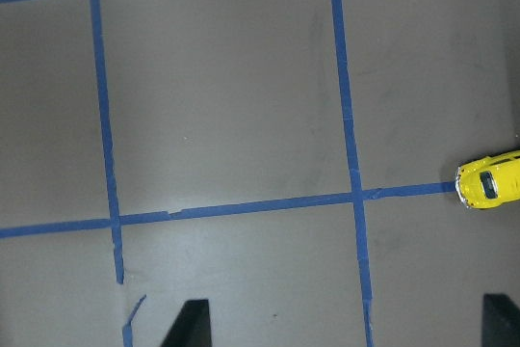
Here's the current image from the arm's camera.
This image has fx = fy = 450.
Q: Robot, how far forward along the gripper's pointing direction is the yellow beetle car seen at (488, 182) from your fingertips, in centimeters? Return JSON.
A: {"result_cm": 24.6}
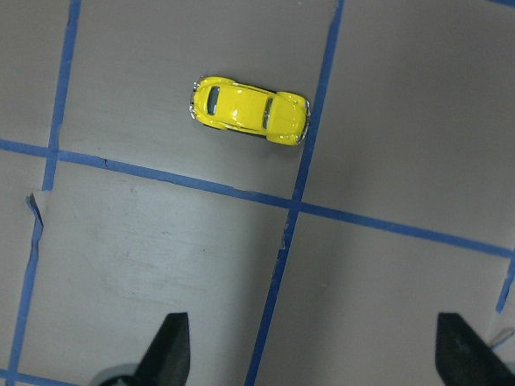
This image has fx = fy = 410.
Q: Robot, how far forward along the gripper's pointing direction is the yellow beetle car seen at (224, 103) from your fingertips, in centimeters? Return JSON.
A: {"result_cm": 21.2}
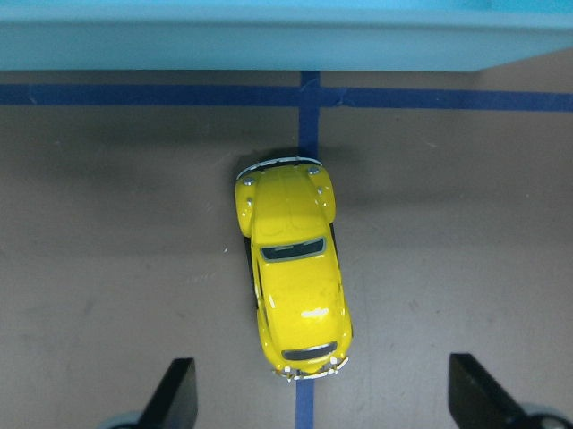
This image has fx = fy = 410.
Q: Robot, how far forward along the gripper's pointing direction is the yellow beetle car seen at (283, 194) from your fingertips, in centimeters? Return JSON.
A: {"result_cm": 4.2}
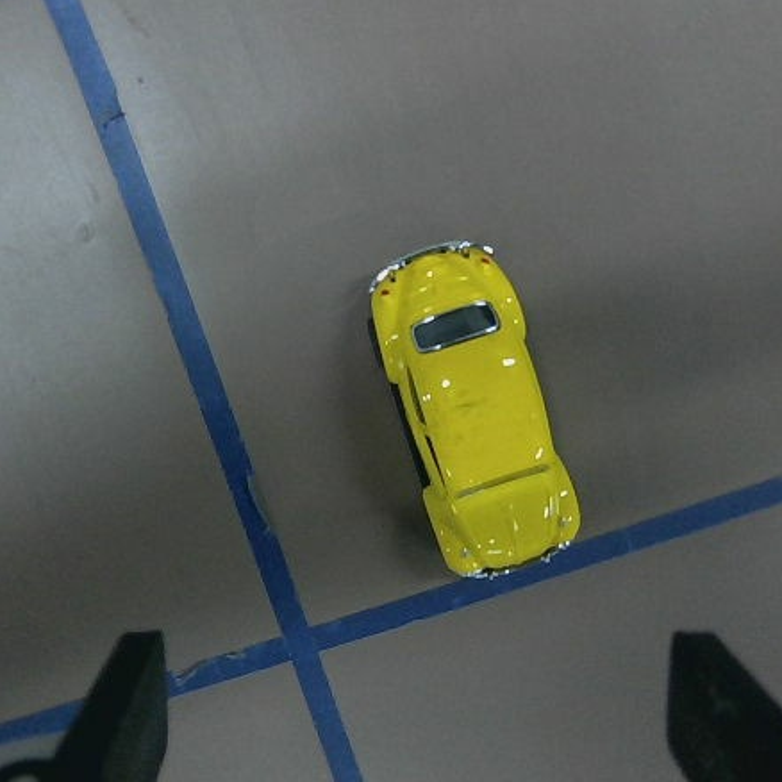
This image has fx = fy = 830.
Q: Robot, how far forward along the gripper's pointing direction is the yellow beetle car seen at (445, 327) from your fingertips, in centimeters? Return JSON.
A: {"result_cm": 8.9}
